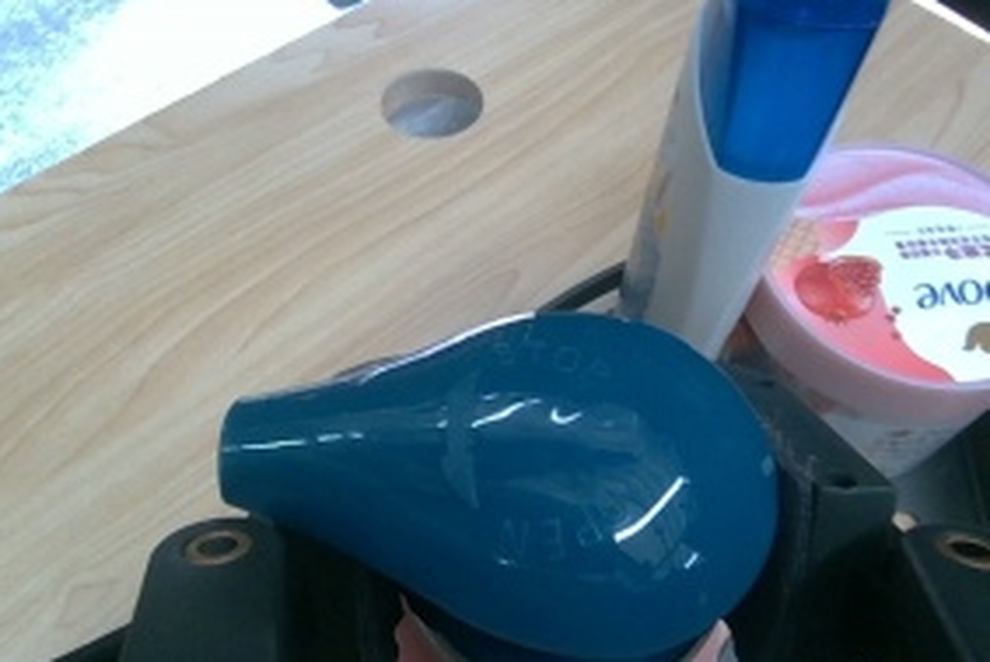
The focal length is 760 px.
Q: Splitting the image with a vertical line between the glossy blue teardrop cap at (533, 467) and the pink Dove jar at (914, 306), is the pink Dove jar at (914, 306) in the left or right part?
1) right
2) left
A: 1
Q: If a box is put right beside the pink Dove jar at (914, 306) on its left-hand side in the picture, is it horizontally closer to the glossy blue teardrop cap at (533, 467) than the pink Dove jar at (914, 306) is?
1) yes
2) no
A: 1
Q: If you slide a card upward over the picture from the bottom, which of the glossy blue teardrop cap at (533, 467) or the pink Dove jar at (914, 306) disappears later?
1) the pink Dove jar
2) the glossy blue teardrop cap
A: 1
